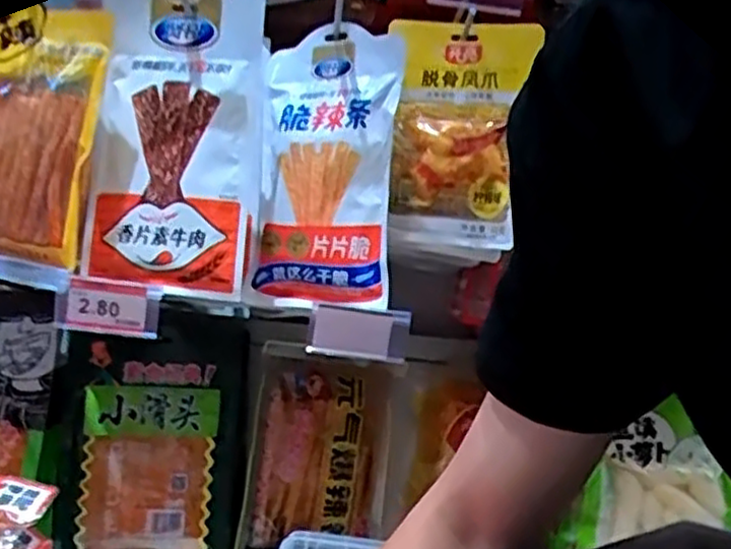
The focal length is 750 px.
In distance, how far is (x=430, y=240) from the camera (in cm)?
68.3

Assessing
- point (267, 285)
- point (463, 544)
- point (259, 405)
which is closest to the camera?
point (463, 544)

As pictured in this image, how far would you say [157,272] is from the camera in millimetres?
642

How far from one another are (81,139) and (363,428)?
1.591 ft

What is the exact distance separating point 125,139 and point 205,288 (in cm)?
14.7

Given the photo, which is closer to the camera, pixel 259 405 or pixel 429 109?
pixel 429 109

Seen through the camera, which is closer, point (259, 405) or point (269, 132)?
point (269, 132)

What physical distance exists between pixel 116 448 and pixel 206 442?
0.093 m

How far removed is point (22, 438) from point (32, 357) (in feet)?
0.262

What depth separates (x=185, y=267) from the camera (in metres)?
0.646

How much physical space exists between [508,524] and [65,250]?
419 millimetres

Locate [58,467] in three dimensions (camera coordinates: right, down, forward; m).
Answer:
(-0.313, 0.196, 0.761)

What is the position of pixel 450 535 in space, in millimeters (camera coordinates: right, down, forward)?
(43, 133, 381)

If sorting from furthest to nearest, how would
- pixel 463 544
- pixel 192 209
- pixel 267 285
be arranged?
1. pixel 267 285
2. pixel 192 209
3. pixel 463 544

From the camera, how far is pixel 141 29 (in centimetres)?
75.1

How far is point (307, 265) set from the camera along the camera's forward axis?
0.670 m

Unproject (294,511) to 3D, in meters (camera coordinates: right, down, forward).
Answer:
(-0.084, 0.281, 0.887)

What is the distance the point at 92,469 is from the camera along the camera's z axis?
77.8 centimetres

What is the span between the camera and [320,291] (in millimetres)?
675

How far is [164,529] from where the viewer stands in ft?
2.629

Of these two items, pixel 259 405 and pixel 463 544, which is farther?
pixel 259 405

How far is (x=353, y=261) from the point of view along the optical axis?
2.176ft

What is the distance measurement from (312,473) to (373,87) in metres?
0.468
